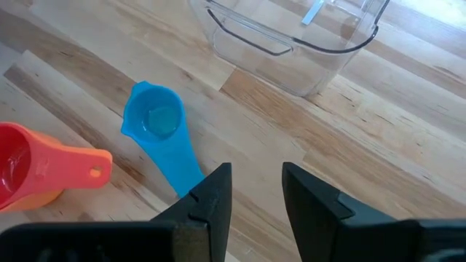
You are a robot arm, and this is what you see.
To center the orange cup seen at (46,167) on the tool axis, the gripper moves 17.9 cm to the left and 4.6 cm down.
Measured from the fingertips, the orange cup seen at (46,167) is 20.4 cm away.
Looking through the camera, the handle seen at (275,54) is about 19.3 cm away.
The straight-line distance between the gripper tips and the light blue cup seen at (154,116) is 18.1 cm.
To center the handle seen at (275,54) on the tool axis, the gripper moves 2.1 cm to the right and 4.8 cm up.
